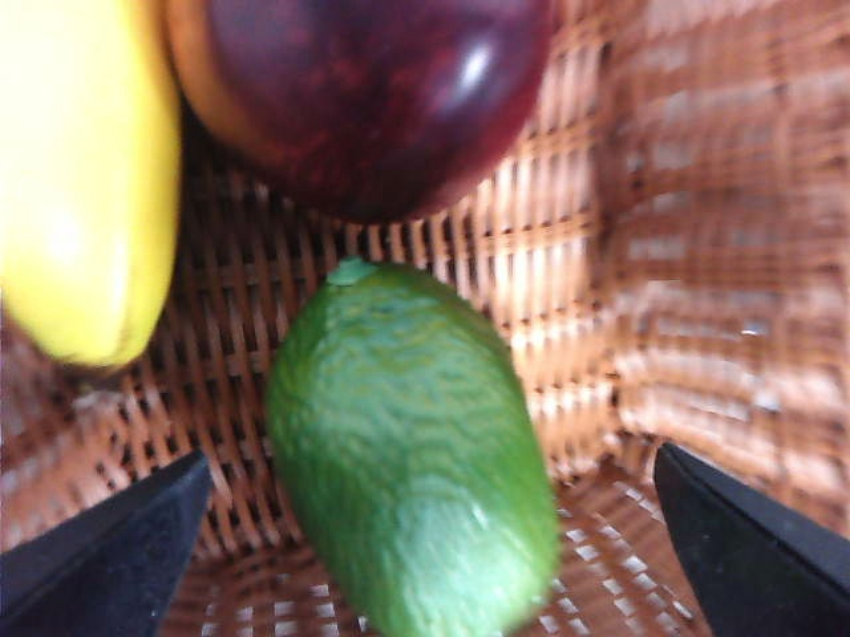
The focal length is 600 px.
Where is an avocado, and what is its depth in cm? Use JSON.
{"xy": [413, 458], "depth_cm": 10.3}
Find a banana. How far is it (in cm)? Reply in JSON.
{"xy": [86, 174], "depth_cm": 10.3}
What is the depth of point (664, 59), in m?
0.137
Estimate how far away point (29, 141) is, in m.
0.099
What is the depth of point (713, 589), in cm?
10.1
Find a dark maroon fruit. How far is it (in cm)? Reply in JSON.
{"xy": [365, 93], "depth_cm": 9.1}
